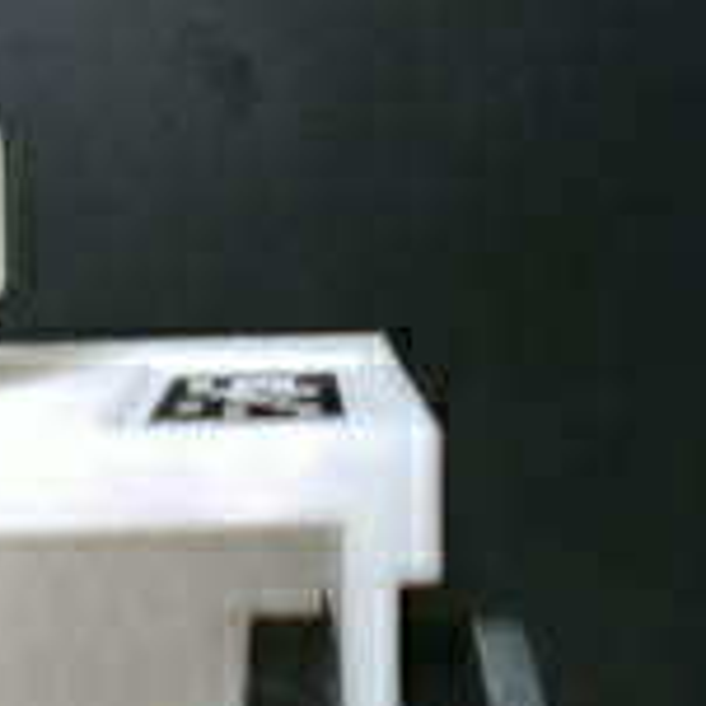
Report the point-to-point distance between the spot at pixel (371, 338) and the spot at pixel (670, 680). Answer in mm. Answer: 62 mm.
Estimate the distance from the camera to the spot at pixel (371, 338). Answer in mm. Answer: 127 mm.
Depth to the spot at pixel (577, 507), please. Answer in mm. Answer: 134 mm.
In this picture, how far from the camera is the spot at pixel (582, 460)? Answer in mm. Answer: 134 mm.
